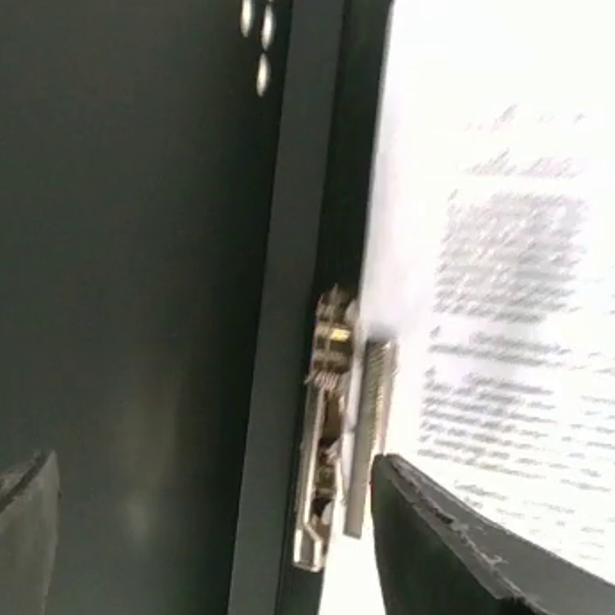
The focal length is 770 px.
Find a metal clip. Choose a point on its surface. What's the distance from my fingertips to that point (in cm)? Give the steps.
Where the fingertips would meet: at (213, 470), depth ≈ 14.9 cm
Metal clip: at (319, 475), depth ≈ 26.8 cm
Ahead = object depth − fingertip depth = 26.8 − 14.9 = 11.9 cm
Right of the fingertips ≈ 3.4 cm
Down from the fingertips ≈ 1.8 cm
Straight-line distance = √(ahead² + right² + down²) = √(11.9² + 3.4² + 1.8²) = 12.5 cm
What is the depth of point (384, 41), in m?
0.24
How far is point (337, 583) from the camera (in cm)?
26.9
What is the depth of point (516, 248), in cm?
23.1
